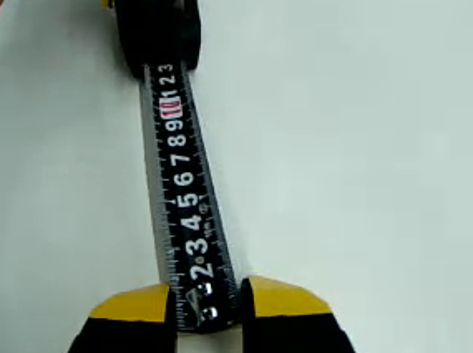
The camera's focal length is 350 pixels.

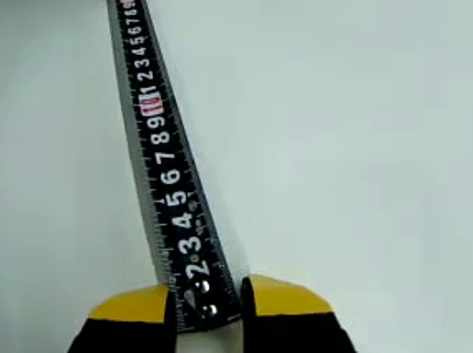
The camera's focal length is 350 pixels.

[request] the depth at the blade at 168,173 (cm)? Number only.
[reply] 14.3
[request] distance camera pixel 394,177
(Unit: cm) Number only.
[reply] 15.5
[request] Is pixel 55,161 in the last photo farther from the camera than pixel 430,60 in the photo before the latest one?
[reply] No
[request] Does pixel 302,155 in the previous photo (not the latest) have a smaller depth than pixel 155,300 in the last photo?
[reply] No
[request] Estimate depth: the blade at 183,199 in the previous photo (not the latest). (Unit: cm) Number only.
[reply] 13.8
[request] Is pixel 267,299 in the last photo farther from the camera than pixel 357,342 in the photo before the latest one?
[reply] No
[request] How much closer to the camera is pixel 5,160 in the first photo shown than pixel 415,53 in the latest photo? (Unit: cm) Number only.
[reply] 2.9
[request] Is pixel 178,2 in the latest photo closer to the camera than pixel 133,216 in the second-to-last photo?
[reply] No
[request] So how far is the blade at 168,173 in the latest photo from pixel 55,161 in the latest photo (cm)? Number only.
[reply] 6.6
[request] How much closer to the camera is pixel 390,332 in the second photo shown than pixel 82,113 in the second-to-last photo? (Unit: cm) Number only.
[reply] 5.4
